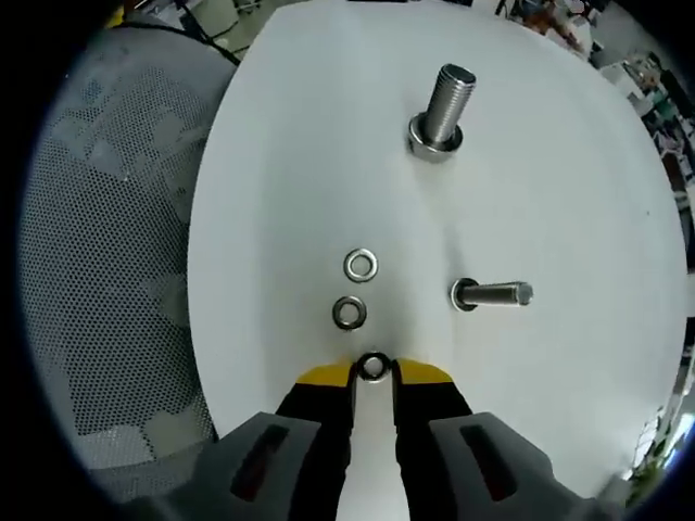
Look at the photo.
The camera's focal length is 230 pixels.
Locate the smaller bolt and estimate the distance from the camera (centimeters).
(494, 293), 8.8 cm
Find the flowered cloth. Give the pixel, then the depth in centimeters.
not in frame
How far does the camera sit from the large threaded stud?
9.7 cm
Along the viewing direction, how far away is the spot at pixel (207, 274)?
13.4 cm
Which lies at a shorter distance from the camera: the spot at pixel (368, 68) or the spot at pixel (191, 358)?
the spot at pixel (191, 358)
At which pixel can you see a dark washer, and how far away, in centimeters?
(373, 366), 12.5 cm
